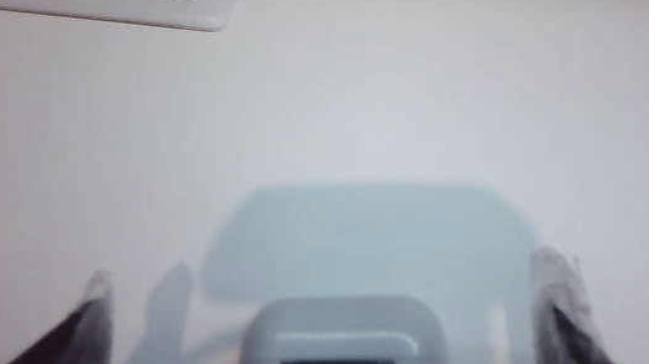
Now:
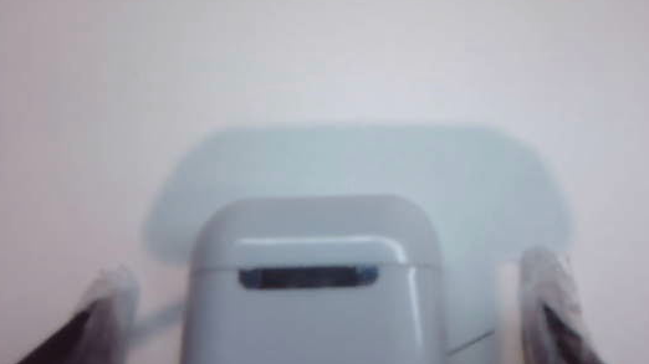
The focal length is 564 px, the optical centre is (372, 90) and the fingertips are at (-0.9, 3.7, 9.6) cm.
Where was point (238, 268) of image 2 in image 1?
[280, 360]
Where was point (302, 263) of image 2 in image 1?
[333, 357]
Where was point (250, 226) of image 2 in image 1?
[290, 323]
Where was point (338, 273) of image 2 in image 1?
out of view
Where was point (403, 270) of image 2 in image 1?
[416, 362]
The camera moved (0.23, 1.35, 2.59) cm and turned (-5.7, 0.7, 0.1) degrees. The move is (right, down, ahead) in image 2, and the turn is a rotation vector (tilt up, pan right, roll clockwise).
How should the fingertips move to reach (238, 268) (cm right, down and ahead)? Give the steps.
Match in image 1: (280, 360)
Lens distortion: small
With the camera's turn undone = (280, 360) rotated by (5.7, -0.7, -0.1) degrees = (277, 295)
Parallax in x = 277 − 238 = 39 px
Pixels from centre = 277 − 372 = -95 px
Depth = (focal length × move right − pixels from centre × move ahead) ÷ parallax = (564 × 0.23 − (-95) × 2.59) ÷ 39 = (129.72 − (-246.05)) ÷ 39 = 375.77 ÷ 39 = 9.6 cm
Right of the camera = (x − centre x) × depth ÷ focal length = (238 − 372) × 9.6 ÷ 564 = -2.3 cm
Down from the camera = (y − centre y) × depth ÷ focal length = (268 − 90) × 9.6 ÷ 564 = 3.0 cm
Offset = (right, down, depth) − fingertips = (-2.3, 3.0, 9.6) − (-0.9, 3.7, 9.6) = (-1.4, -0.7, 0.0) cm
Between the fingers? yes
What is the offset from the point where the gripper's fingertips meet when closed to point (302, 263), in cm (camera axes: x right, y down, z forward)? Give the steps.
Match in image 1: (333, 357)
Lens distortion: small, but there's too little parallax to triangulate reliably
Estimated depth ≈ 9.4 cm
Right of the camera = (x − centre x) × depth ÷ focal length = (302 − 372) × 9.4 ÷ 564 = -1.2 cm
Down from the camera = (y − centre y) × depth ÷ focal length = (263 − 90) × 9.4 ÷ 564 = 2.9 cm
Offset = (right, down, depth) − fingertips = (-1.2, 2.9, 9.4) − (-0.9, 3.7, 9.6) = (-0.3, -0.8, -0.2) cm
Between the fingers? yes
